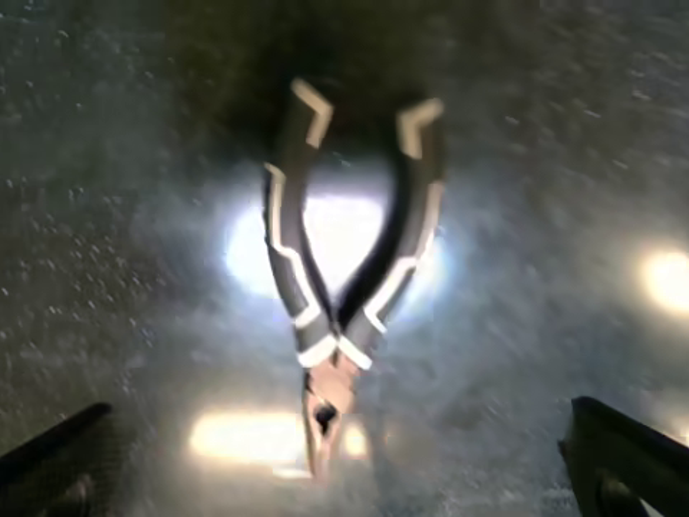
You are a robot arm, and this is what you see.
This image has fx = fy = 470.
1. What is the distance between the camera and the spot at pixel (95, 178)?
Approx. 5.8 in.
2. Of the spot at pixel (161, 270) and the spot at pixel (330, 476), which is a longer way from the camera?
The spot at pixel (330, 476).
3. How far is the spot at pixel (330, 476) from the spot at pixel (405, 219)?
Approx. 5.1 in.
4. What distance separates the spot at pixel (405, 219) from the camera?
Approx. 6.0 in.
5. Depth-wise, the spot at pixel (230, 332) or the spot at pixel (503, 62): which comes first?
The spot at pixel (503, 62).
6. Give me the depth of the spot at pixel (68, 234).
Approx. 6.1 in.
